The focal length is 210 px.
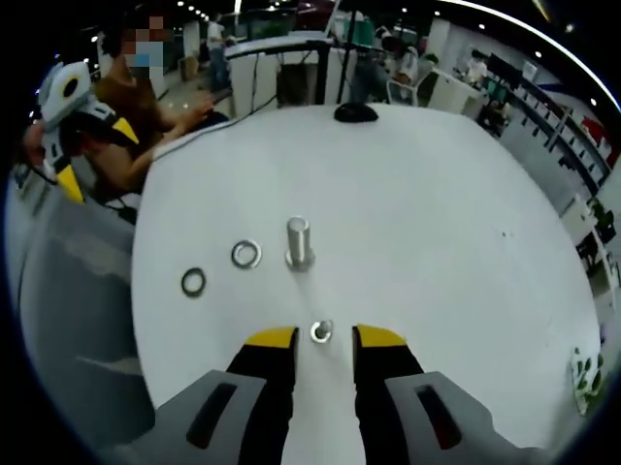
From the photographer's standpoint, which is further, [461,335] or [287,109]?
[287,109]

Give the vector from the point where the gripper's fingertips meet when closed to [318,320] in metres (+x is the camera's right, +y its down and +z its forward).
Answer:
(-0.003, 0.020, 0.066)

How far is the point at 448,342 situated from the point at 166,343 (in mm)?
315

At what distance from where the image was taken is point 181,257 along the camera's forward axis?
0.215 m

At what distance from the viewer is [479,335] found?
178 millimetres

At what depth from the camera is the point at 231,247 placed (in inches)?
8.95

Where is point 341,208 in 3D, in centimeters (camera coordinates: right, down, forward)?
(3.1, -3.7, 26.8)

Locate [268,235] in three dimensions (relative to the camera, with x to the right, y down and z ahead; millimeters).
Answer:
(-58, -1, 239)

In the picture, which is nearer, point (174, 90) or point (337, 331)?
point (337, 331)

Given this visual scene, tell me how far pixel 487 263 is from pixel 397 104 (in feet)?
6.208

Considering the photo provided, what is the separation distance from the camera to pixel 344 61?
1.292m

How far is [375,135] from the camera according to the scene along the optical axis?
0.387 metres

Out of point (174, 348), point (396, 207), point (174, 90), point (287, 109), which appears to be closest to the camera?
point (174, 348)

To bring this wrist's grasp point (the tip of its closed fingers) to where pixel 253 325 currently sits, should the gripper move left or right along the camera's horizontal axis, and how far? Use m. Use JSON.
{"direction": "left", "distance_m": 0.067}

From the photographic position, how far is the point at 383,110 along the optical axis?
477 millimetres

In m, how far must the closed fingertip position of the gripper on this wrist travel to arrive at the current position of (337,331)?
0.069

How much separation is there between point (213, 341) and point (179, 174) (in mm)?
284

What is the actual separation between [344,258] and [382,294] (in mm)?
59

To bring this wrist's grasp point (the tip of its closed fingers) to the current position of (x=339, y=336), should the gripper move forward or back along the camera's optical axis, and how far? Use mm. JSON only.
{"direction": "forward", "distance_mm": 57}

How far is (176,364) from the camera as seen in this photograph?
147mm

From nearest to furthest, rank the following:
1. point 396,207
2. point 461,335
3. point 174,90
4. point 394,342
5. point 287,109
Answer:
point 394,342 → point 461,335 → point 396,207 → point 287,109 → point 174,90

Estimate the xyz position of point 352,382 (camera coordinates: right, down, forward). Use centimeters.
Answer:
(3.3, 13.8, 15.8)

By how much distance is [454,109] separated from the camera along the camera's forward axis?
6.585 feet

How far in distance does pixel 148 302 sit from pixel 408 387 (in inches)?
10.57

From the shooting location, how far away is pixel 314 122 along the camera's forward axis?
15.63 inches

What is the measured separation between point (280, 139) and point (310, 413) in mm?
413

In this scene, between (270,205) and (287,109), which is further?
(287,109)
